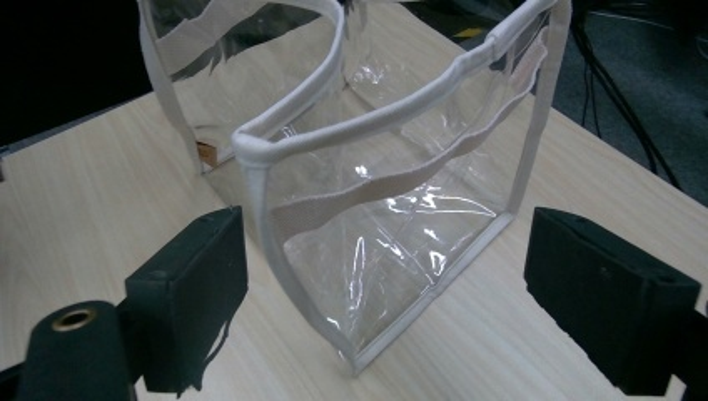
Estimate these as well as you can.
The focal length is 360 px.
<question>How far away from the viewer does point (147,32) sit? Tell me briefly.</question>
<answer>The camera is 20.0 cm from point (147,32).</answer>
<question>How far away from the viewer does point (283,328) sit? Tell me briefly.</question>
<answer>The camera is 28.6 cm from point (283,328).</answer>
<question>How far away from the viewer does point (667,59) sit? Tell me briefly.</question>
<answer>The camera is 141.9 cm from point (667,59).</answer>
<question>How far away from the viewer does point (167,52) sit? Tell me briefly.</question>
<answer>The camera is 21.8 cm from point (167,52).</answer>
